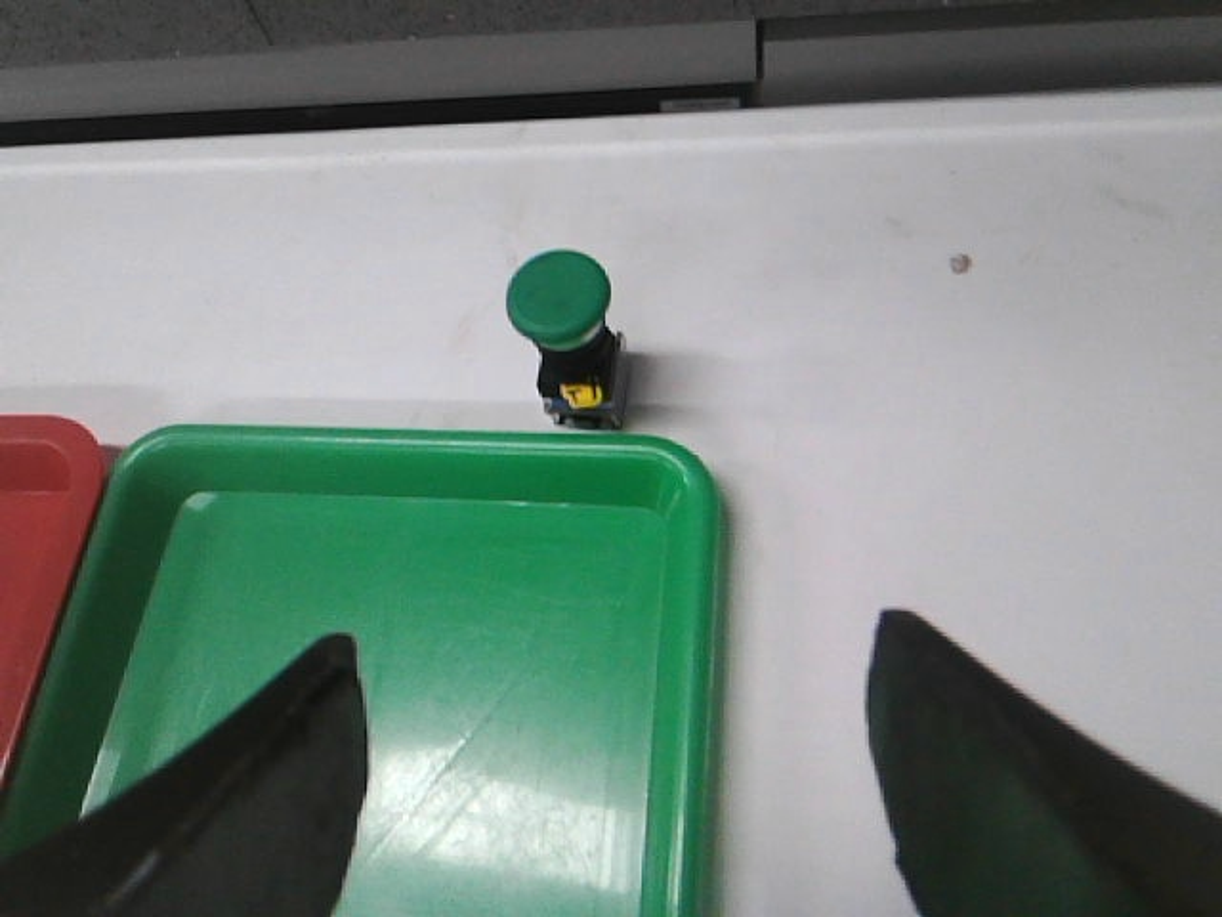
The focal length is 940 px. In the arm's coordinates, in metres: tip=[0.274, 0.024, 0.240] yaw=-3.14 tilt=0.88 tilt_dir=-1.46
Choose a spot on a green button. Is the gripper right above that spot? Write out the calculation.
Green button: pixel (562, 287)
Where the gripper would land: (722, 870)
Gap right in the picture ≈ -0.040 m
Gap up in the picture ≈ 0.182 m
Picture right, in the arm's axes = (cos(yaw), sin(yaw)) = (cos(-3.14), sin(-3.14)) = (-1.000, -0.002)
Picture up, in the arm's axes = (-sin(yaw), cos(yaw)) = (0.002, -1.000)
Move = gap right · picture right + gap up · picture up = -0.040 · (-1.000, -0.002) + 0.182 · (0.002, -1.000) = (0.040, -0.182) m
Target = tip + move = (0.274, 0.024) + (0.040, -0.182) = (0.314, -0.158) m
Length of the move = √(0.040² + (-0.182)²) = 0.186 m
Lined up (within 0.02 m)? 0.186 ≥ 0.02, so no
